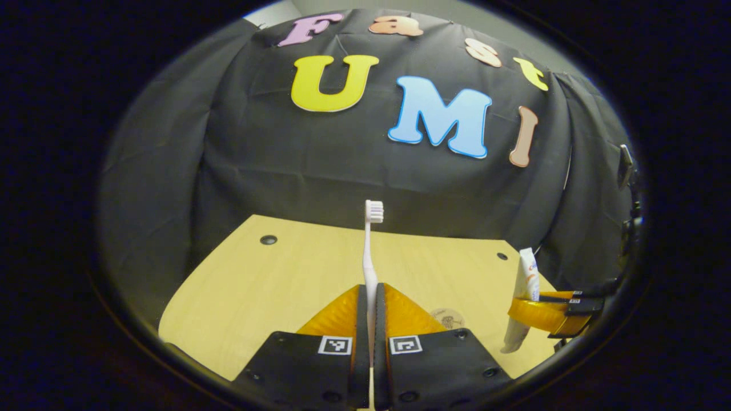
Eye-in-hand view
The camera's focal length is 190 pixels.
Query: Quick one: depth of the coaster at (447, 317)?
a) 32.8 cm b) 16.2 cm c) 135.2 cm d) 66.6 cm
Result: a
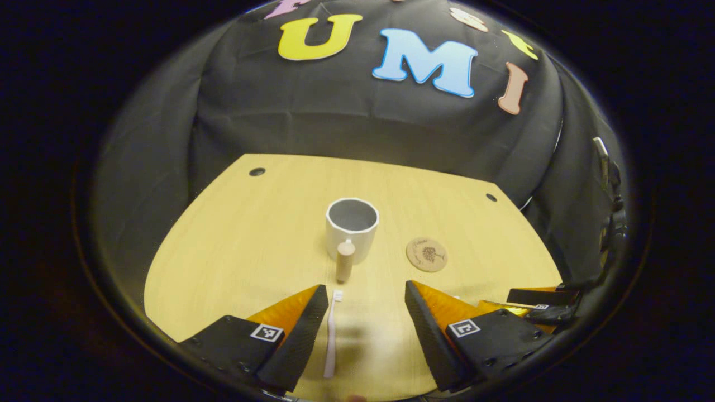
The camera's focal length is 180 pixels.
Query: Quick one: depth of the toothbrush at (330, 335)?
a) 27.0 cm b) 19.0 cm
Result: b
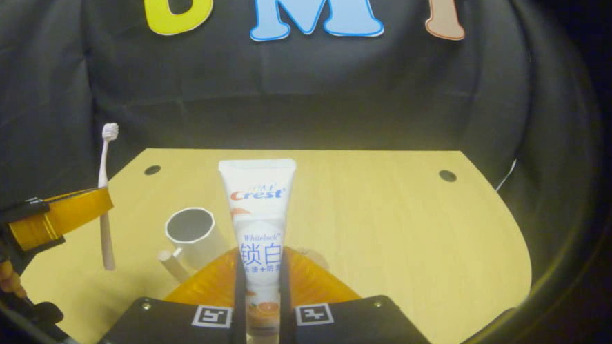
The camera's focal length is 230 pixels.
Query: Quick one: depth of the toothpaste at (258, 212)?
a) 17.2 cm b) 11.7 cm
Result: b
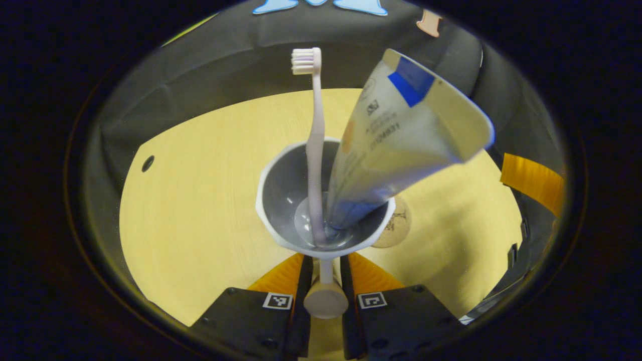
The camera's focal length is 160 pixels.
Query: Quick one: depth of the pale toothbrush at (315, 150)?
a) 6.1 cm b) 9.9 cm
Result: b
